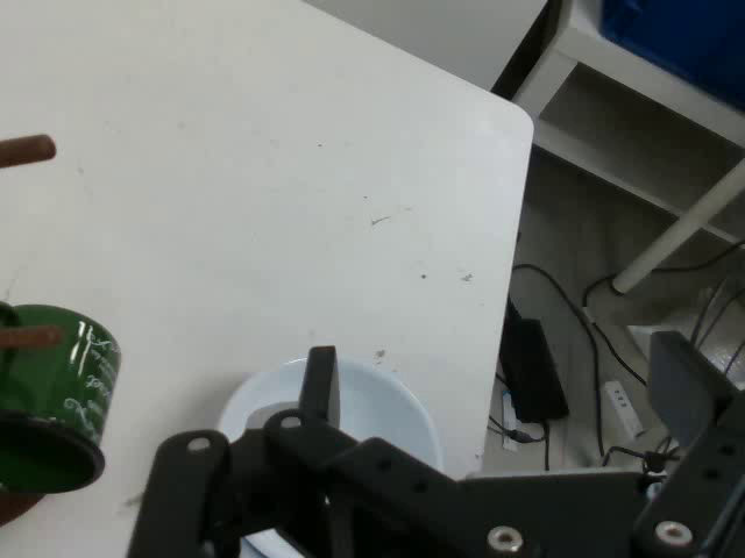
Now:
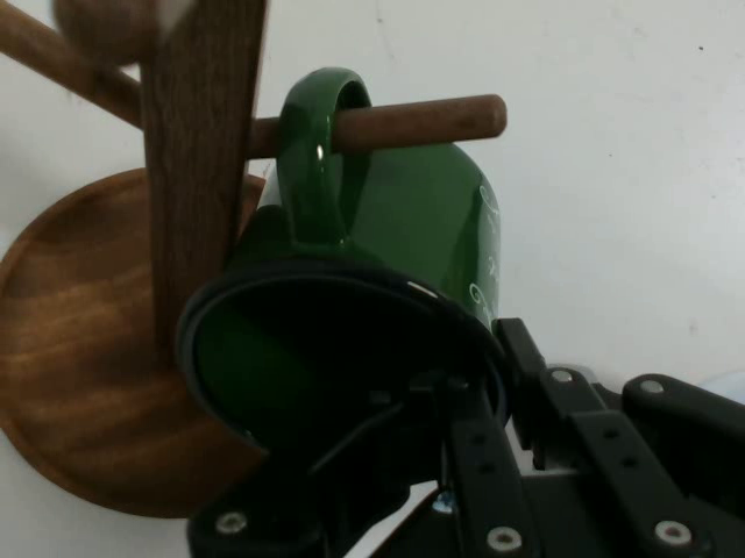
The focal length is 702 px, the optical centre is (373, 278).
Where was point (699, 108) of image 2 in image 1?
[318, 189]
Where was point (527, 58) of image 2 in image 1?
[193, 176]
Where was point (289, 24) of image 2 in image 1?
[13, 185]
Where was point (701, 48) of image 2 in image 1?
[321, 145]
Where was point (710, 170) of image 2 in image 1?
[325, 230]
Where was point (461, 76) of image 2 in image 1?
[145, 198]
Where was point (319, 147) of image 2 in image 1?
out of view
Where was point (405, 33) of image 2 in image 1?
[101, 175]
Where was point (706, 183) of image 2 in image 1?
[322, 239]
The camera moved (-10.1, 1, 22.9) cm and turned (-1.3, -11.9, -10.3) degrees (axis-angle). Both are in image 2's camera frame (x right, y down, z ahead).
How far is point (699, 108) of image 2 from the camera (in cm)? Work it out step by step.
In image 1: (318, 189)
Lens distortion: small
Without the rotation = (318, 189) rotated by (1.3, 11.9, 10.3) degrees = (482, 177)
Shift in x = 482 - 699 = -217 px
Pixels from centre = 482 - 373 = 109 px
Depth = (focal length · move right - pixels from centre · move ahead) / shift = (702 · (-10.1) - 109 · 22.9) / (-217) = (-7090.2 - 2496.1) / (-217) = -9586.3 / (-217) = 44.2 cm
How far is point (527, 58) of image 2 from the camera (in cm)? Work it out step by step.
In image 1: (193, 176)
Lens distortion: small
Without the rotation = (193, 176) rotated by (1.3, 11.9, 10.3) degrees = (363, 146)
Shift in x = 363 - 527 = -164 px
Pixels from centre = 363 - 373 = -10 px
Depth = (focal length · move right - pixels from centre · move ahead) / shift = (702 · (-10.1) - (-10) · 22.9) / (-164) = (-7090.2 - (-229)) / (-164) = -6861.2 / (-164) = 41.8 cm
